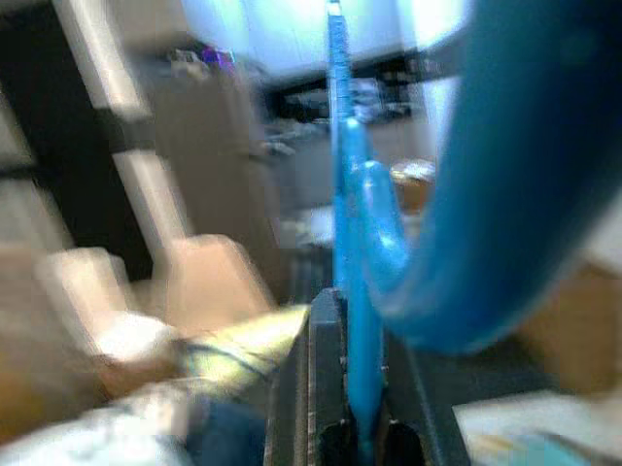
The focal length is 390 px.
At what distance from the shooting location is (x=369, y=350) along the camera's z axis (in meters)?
0.07

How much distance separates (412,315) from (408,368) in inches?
0.92

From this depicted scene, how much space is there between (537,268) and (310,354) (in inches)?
1.69

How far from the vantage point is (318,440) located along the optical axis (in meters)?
0.06

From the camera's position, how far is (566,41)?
44 millimetres

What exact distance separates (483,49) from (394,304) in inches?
1.34

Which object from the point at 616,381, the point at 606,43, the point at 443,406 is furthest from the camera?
the point at 616,381

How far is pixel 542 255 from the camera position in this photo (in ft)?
0.16

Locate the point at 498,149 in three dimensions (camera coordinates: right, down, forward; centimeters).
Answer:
(2.3, -0.9, 4.7)

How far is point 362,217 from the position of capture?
2.35 inches

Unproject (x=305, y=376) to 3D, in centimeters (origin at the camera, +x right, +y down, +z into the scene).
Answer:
(-0.1, 2.7, 7.1)

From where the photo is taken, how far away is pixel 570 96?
46mm

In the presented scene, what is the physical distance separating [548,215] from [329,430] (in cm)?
4.6

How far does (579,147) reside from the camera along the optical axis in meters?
0.05

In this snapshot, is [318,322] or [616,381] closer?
[318,322]

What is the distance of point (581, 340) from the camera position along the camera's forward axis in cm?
84.1

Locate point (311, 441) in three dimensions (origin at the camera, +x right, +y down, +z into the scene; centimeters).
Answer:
(0.0, 3.4, 6.2)

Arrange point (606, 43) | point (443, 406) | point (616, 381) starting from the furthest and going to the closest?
point (616, 381) > point (443, 406) > point (606, 43)

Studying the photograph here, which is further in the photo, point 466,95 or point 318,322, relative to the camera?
point 318,322

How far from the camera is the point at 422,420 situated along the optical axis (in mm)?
63

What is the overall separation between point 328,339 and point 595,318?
976 mm

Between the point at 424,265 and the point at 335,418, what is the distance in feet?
0.10
